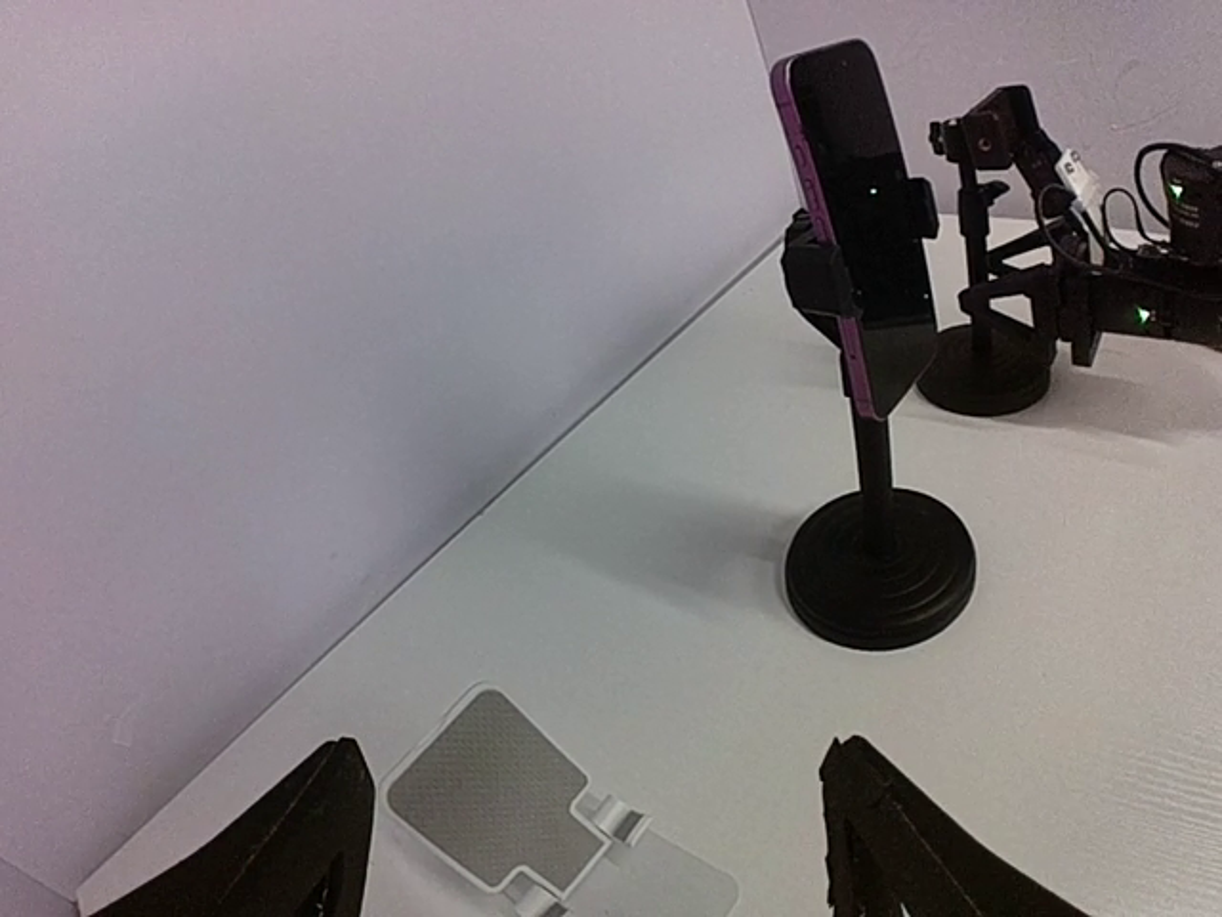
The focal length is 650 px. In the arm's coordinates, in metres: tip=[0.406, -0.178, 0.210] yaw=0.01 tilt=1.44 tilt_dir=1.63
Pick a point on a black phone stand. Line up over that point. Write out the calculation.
Black phone stand: pixel (881, 568)
Spot straight below the gripper: below the picture
Gap right in the picture ≈ 0.101 m
Gap up in the picture ≈ 0.190 m
Picture right, in the arm's axes = (cos(yaw), sin(yaw)) = (cos(0.01), sin(0.01)) = (1.000, 0.010)
Picture up, in the arm's axes = (-sin(yaw), cos(yaw)) = (-0.010, 1.000)
Move = gap right × picture right + gap up × picture up = 0.101 × (1.000, 0.010) + 0.190 × (-0.010, 1.000) = (0.099, 0.191) m
Target = tip + move = (0.406, -0.178) + (0.099, 0.191) = (0.505, 0.013) m
Distance to move = √(0.099² + 0.191²) = 0.215 m
Lined up before the move (within 0.02 m)? 0.215 ≥ 0.02, so no
